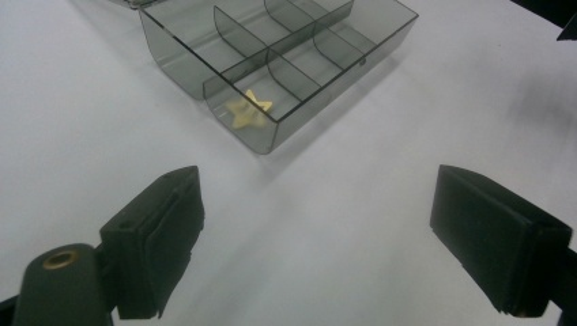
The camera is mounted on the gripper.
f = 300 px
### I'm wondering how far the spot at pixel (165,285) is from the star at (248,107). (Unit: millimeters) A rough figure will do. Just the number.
112

